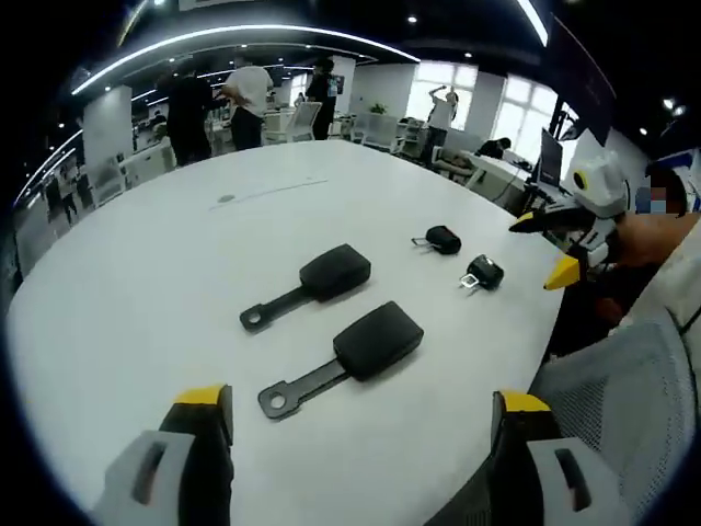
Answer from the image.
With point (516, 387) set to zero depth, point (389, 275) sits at 10.2 centimetres.
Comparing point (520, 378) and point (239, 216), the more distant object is point (239, 216).
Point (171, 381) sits 13.8 centimetres from the camera.
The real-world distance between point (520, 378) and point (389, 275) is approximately 21.4 centimetres.
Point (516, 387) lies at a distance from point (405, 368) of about 13.9 centimetres.
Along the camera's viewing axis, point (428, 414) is 17.0 centimetres out.
